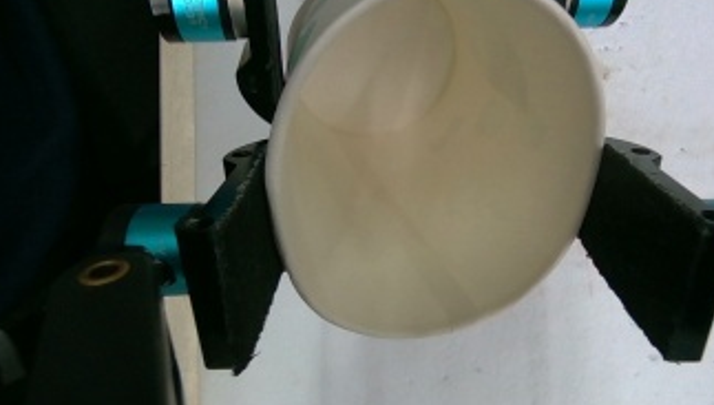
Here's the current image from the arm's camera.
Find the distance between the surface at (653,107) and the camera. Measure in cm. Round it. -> 21 cm
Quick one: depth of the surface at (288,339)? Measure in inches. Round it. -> 8 in
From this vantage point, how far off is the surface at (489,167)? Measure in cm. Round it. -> 11 cm
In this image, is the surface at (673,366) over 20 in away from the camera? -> No
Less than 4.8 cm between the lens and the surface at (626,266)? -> No
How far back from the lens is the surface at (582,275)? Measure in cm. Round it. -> 20 cm
